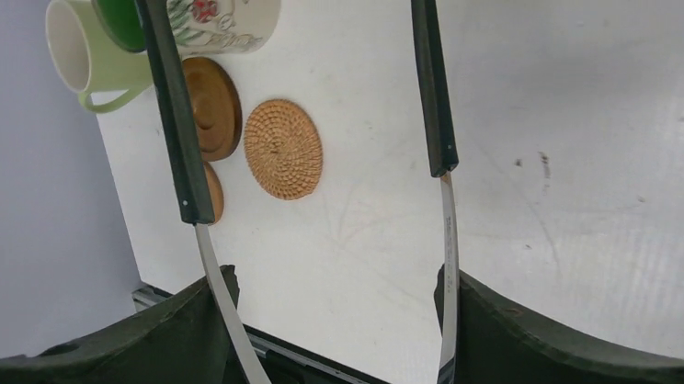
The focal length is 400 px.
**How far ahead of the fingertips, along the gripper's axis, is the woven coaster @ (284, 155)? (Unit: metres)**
0.21 metres

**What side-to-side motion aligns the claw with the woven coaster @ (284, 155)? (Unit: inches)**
left 2 inches

